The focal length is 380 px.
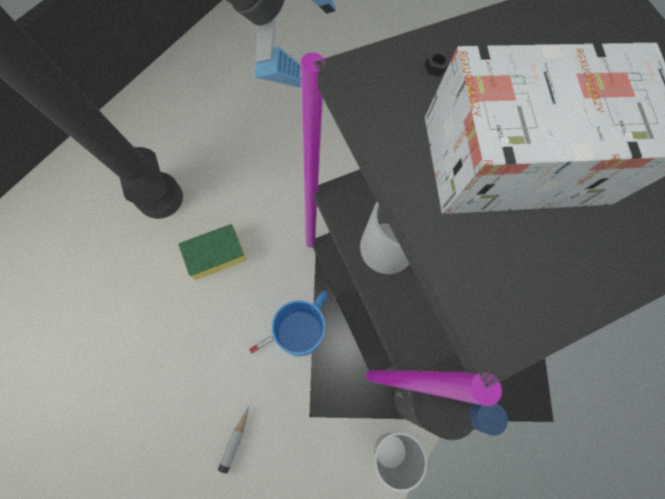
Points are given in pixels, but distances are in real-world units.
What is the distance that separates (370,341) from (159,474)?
0.40m

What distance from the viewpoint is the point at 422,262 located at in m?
0.25

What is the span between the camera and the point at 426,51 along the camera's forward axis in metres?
0.31

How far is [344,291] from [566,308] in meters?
0.45

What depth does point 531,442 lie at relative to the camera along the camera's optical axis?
47.36 inches

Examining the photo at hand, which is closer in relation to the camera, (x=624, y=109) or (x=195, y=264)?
(x=624, y=109)

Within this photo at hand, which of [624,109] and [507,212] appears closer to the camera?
[624,109]

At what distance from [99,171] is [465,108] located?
2.461 ft

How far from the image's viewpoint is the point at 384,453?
614 millimetres

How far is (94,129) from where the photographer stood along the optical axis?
488mm

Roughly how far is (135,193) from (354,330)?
0.43 m

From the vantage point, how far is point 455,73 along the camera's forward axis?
22.9 cm

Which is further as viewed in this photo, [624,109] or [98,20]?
[98,20]

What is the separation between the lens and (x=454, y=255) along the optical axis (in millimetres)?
255

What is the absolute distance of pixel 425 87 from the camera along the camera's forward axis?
0.30 m

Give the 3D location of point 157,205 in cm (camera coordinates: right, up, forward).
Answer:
(-32.0, 7.9, 68.8)

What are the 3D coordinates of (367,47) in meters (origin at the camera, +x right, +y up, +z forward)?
(0.028, 0.162, 0.305)
